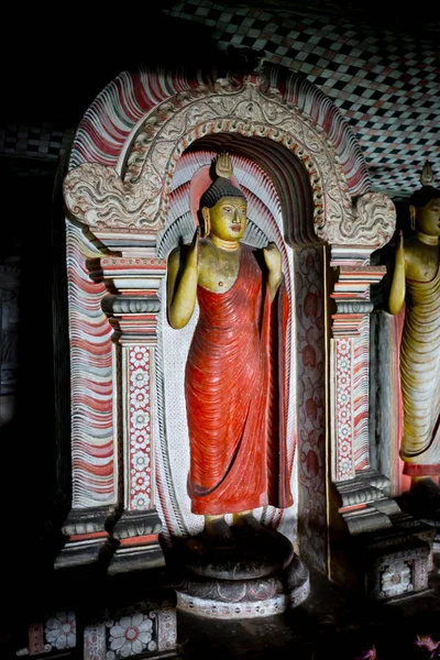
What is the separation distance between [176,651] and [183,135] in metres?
2.62

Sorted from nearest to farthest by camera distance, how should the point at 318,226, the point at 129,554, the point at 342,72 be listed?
the point at 129,554 < the point at 318,226 < the point at 342,72

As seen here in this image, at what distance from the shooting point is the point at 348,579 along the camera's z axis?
3436 mm

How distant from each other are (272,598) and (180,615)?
1.66ft

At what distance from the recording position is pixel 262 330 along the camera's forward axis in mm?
3547

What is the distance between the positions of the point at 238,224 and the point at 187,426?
49.1 inches

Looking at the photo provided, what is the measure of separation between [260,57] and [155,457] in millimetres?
2314

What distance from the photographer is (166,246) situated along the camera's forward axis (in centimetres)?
355

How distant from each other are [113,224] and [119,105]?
669 millimetres

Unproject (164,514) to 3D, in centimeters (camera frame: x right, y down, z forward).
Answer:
(-33, 111, 352)

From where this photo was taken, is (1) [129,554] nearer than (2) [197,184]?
Yes

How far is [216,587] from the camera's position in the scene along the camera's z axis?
10.3 feet

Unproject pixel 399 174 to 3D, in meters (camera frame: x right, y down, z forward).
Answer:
(1.80, -1.56, 5.86)

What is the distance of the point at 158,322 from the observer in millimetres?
3422

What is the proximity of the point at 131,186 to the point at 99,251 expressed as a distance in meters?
0.39

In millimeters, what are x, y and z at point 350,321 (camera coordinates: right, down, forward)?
(792, -50, 3555)

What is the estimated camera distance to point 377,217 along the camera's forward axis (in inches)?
140

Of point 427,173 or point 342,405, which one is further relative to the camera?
point 427,173

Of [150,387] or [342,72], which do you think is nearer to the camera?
[150,387]

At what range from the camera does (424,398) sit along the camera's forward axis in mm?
4324

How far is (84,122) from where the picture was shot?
9.88ft

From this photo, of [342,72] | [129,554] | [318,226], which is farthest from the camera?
[342,72]

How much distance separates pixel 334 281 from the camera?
11.6 feet
